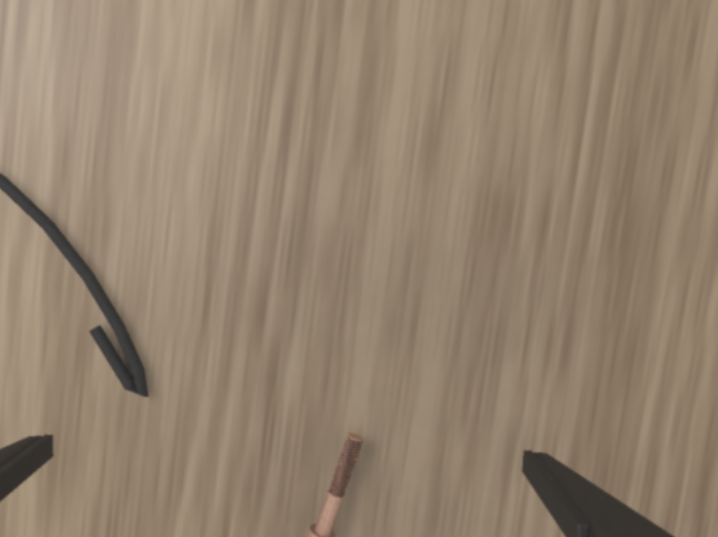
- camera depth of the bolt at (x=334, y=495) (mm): 179
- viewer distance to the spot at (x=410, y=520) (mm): 186
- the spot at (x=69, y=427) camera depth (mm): 182
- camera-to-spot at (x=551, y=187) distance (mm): 177
